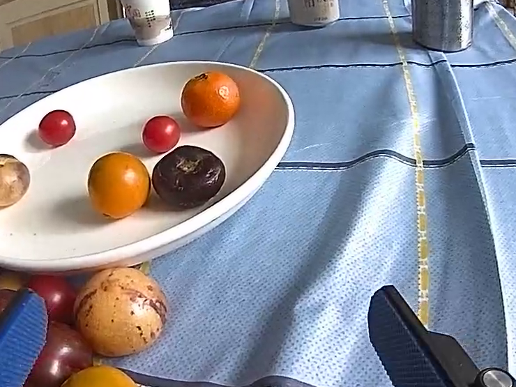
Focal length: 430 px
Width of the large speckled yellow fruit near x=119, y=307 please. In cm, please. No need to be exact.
around 4 centimetres
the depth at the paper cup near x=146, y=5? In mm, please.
around 547 millimetres
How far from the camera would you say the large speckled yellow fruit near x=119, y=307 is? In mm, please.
around 179 millimetres
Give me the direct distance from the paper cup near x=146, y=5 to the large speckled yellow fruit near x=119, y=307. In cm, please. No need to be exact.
around 47 centimetres
